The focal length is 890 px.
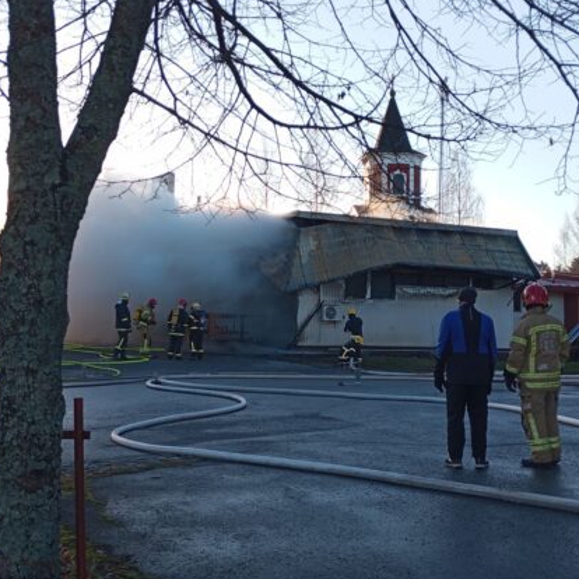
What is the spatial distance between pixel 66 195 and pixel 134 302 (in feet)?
90.3

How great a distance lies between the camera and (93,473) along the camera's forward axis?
7.48 metres

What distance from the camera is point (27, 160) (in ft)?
12.0

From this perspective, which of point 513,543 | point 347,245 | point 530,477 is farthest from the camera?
point 347,245

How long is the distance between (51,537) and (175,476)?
3788 mm

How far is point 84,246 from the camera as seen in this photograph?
1218 inches

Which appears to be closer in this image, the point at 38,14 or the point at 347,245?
the point at 38,14

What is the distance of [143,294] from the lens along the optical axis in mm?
30838

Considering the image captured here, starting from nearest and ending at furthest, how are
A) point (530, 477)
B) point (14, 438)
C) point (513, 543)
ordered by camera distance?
1. point (14, 438)
2. point (513, 543)
3. point (530, 477)

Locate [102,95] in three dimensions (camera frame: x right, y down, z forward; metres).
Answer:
(-0.82, -0.85, 3.90)

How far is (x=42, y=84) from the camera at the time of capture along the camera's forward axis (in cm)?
369

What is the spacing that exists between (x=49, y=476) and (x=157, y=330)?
2831cm

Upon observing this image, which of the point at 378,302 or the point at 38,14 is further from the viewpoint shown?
the point at 378,302

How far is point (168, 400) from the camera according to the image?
1321cm

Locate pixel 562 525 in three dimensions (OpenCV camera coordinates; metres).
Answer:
(1.79, 1.54, 5.92)

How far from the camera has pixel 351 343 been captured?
2128 cm

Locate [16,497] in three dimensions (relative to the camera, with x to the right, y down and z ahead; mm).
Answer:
(-1099, 834, 3580)

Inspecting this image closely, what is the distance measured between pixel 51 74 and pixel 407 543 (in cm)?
343

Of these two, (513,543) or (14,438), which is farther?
(513,543)

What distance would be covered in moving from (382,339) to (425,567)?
25.5 metres

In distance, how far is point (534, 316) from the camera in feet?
27.0

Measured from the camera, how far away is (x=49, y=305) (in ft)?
11.8

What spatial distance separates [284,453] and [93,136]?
5.26 metres
